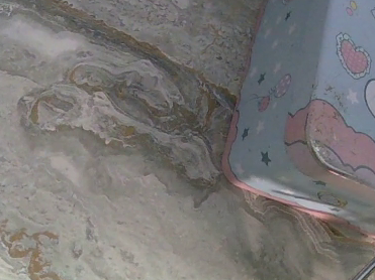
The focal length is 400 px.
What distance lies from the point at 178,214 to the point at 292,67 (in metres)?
0.089

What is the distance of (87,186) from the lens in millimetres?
185

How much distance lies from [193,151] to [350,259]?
0.376 feet

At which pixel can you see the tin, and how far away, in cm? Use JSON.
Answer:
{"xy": [348, 88], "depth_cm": 15.9}

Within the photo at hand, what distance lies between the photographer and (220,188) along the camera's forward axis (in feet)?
0.694

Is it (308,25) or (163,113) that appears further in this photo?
(163,113)

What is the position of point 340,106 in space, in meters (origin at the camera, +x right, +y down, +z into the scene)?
(0.059, -0.013, 0.155)

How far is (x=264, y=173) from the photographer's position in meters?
0.178

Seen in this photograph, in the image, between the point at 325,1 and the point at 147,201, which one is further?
the point at 147,201

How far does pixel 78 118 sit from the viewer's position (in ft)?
0.626

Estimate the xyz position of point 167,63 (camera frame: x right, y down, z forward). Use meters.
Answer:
(-0.011, -0.041, 0.216)

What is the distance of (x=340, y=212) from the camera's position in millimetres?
201

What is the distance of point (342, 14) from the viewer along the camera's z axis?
0.545ft

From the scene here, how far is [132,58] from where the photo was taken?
0.208m

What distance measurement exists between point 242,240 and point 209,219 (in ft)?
0.073

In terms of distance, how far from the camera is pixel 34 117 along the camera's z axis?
0.600ft

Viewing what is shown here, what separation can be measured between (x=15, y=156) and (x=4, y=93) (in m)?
0.030

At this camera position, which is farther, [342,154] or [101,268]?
[101,268]
